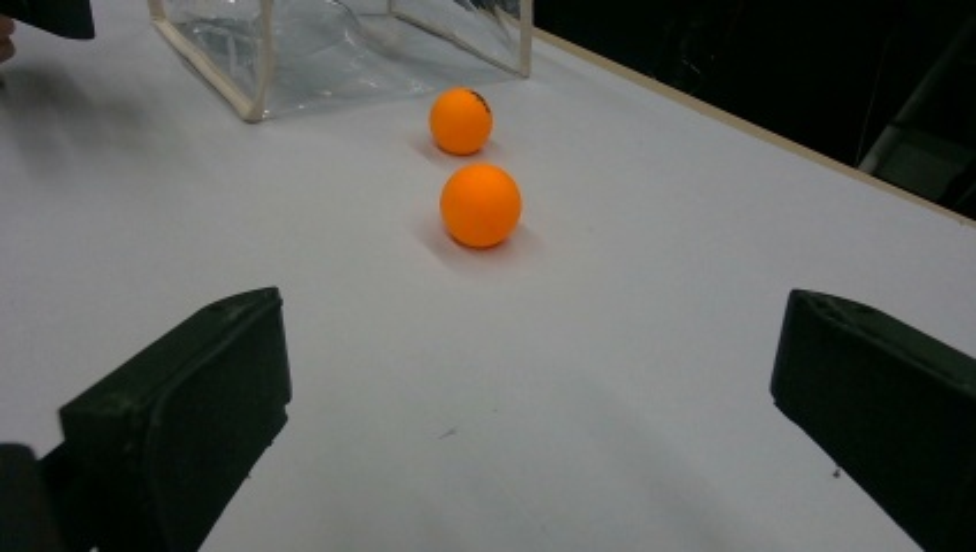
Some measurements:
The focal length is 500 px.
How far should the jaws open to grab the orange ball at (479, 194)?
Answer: Approx. 1.5 inches
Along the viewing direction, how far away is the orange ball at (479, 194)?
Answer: Approx. 9.1 inches
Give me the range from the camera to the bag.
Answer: Approx. 16.1 inches
